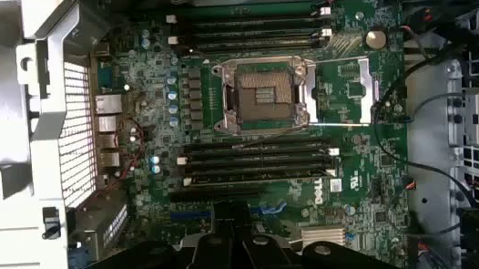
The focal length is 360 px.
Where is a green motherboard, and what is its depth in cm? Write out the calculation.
Pixel: (176, 104)
Endpoints: (113, 140), (373, 133)
Size in pixels = √((373 − 113)² + (140 − 133)²) = 260 px
Physical size ≈ 25.9 cm
Distance = focal length × physical size ÷ size in pixels = 360 × 25.9 ÷ 260 = 35.9 cm
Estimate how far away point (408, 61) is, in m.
0.37
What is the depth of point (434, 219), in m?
0.38
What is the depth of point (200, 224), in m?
0.36
